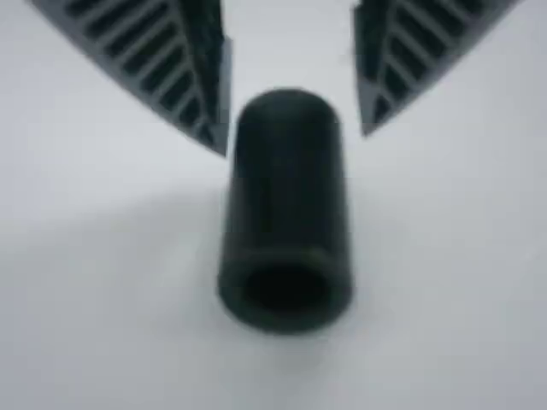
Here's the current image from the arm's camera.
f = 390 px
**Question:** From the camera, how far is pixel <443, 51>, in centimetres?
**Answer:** 6.1 cm.

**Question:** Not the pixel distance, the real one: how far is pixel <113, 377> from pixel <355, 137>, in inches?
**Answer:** 7.9 in.

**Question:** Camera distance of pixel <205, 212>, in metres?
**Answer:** 0.153 m.

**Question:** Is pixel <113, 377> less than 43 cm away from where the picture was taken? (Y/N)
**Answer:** Y.

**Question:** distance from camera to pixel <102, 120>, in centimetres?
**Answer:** 12.7 cm.

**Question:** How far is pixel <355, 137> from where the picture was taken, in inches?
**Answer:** 5.2 in.

